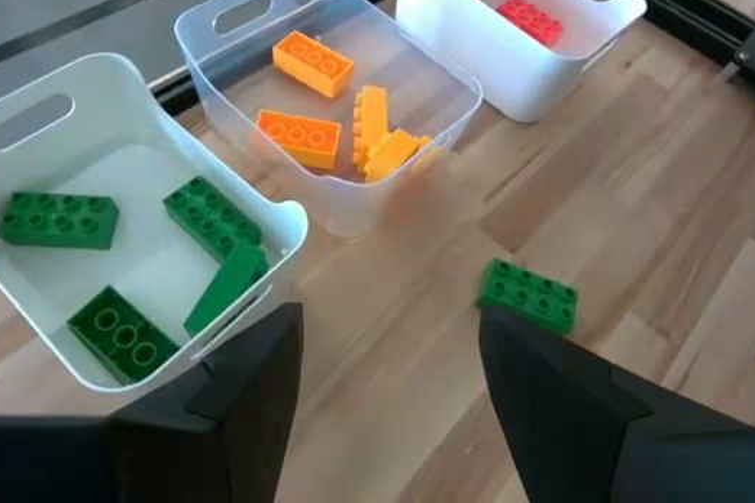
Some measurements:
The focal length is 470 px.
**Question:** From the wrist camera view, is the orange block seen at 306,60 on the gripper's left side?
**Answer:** yes

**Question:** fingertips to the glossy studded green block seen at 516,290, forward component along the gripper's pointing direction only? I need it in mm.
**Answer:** 200 millimetres

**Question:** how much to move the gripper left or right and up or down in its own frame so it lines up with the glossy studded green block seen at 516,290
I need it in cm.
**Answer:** right: 10.0 centimetres / down: 8.5 centimetres

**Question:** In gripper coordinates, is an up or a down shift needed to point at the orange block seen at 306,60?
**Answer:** up

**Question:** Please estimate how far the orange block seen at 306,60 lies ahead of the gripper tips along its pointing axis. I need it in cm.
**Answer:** 33.7 centimetres

